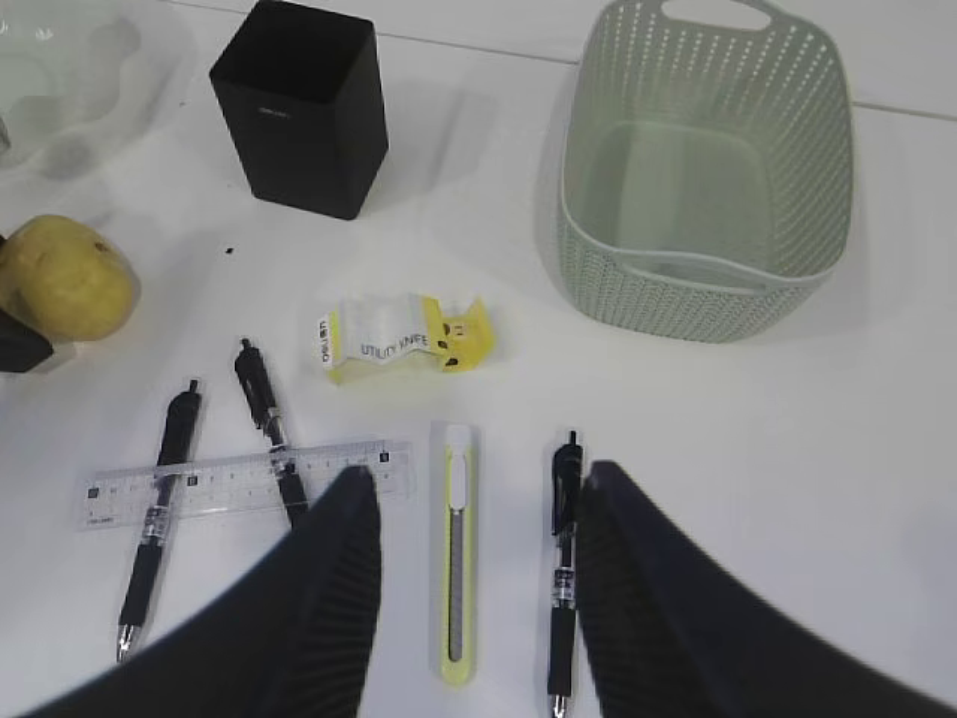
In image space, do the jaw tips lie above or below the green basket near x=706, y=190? below
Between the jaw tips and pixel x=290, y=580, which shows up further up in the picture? the jaw tips
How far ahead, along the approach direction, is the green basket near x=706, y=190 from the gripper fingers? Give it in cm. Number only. 39.4
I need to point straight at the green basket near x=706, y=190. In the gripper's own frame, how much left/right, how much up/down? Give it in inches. right 6.6, then down 1.9
